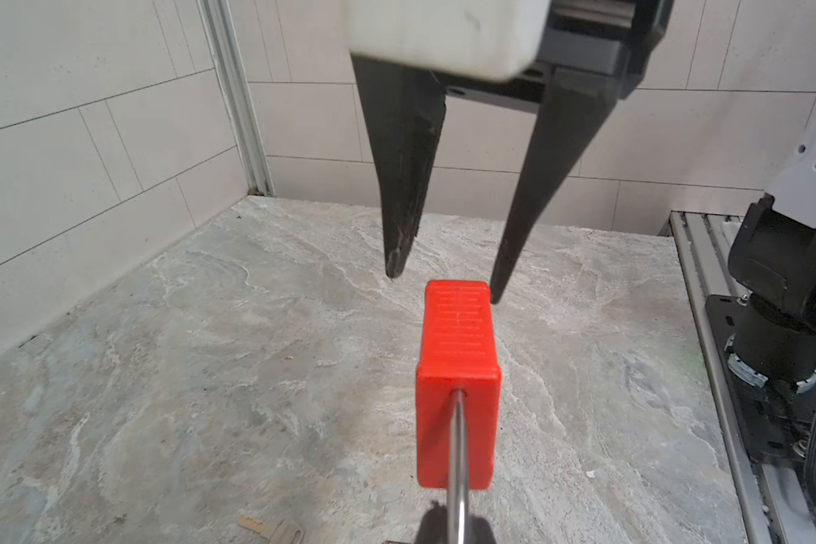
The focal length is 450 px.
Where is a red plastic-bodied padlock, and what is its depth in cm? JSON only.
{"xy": [460, 356], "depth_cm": 11.1}
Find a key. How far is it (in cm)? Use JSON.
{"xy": [282, 534], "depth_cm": 31.7}
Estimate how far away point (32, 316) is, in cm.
53.6
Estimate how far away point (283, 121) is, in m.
0.80
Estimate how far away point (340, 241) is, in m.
0.66
